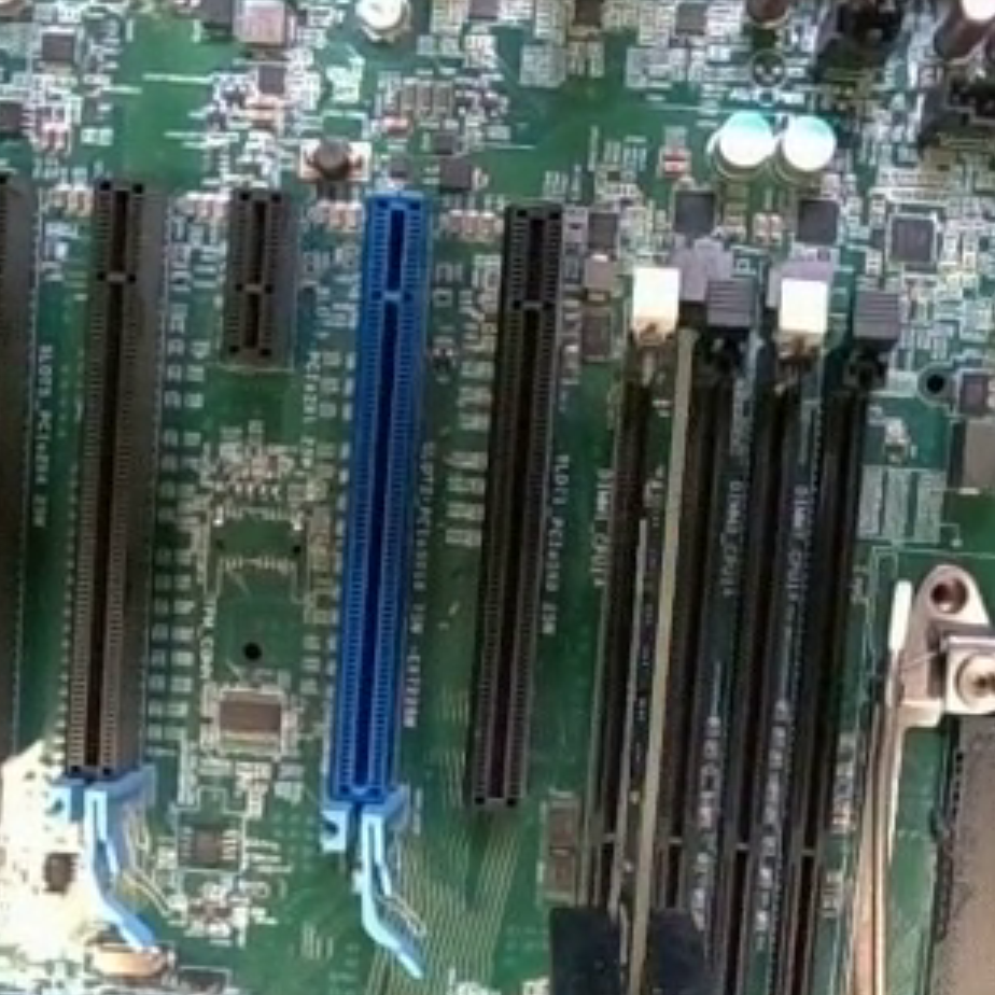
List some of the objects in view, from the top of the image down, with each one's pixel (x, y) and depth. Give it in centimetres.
- black expansion slot: [263, 253], 18.4 cm
- black expansion slot: [121, 363], 18.5 cm
- black memory slot: [705, 492], 19.2 cm
- black expansion slot: [515, 531], 18.8 cm
- black expansion slot: [618, 686], 19.5 cm
- blue expansion slot: [363, 793], 18.8 cm

